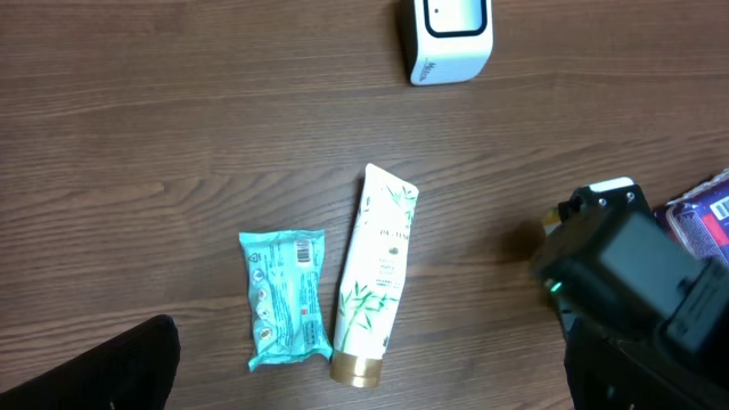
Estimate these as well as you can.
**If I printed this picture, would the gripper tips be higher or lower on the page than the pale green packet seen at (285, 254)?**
In the picture, the gripper tips appear lower than the pale green packet seen at (285, 254).

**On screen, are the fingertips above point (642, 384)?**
Yes.

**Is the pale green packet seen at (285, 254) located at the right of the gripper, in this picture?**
no

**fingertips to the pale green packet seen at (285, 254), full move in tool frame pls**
Shift 79 mm to the left, 131 mm down and 236 mm forward.

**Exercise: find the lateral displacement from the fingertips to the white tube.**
Looks like 7 mm to the right.

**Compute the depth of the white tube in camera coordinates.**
Roughly 365 mm.

